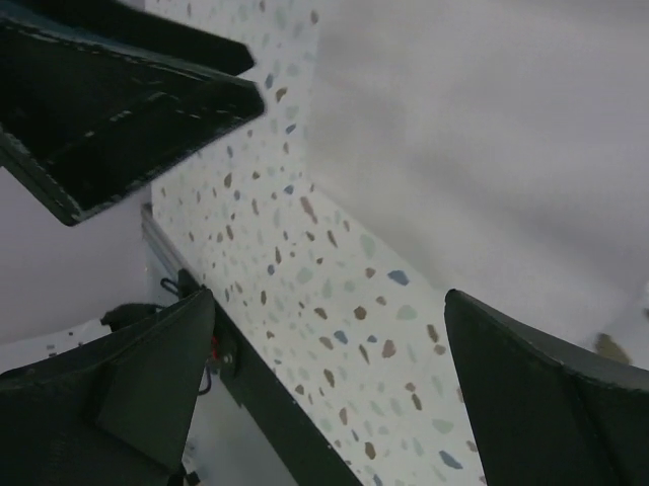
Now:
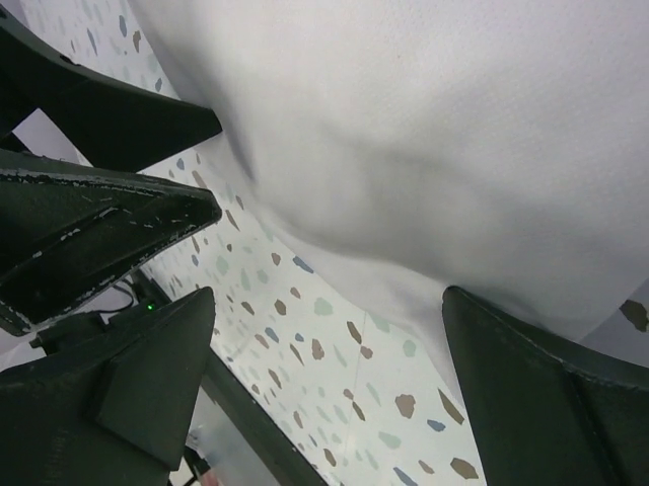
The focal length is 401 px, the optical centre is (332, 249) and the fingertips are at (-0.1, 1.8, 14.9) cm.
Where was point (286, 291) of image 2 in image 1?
[371, 299]
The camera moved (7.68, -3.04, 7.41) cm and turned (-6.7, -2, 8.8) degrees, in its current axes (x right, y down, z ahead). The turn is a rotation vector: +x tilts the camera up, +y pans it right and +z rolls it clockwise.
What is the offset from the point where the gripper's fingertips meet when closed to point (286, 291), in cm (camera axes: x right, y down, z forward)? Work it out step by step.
In image 1: (371, 299)
Lens distortion: small
Corrected for the turn = (371, 299) rotated by (6.7, 2, -8.8) degrees = (388, 245)
Disparity in x = 388 - 286 = 102 px
Pixels from centre = 388 - 332 = 56 px
Depth = (focal length · move right - pixels from centre · move ahead) / disparity = (401 · 7.68 - 56 · 7.41) / 102 = (3079.68 - 414.96) / 102 = 2664.72 / 102 = 26.1 cm
Right of the camera = (x - centre x) · depth / focal length = (286 - 332) · 26.1 / 401 = -3.0 cm
Down from the camera = (y - centre y) · depth / focal length = (291 - 249) · 26.1 / 401 = 2.7 cm
Offset = (right, down, depth) - fingertips = (-3.0, 2.7, 26.1) - (-0.1, 1.8, 14.9) = (-2.9, 0.9, 11.2) cm
Would closing now pinch that exact spot? no
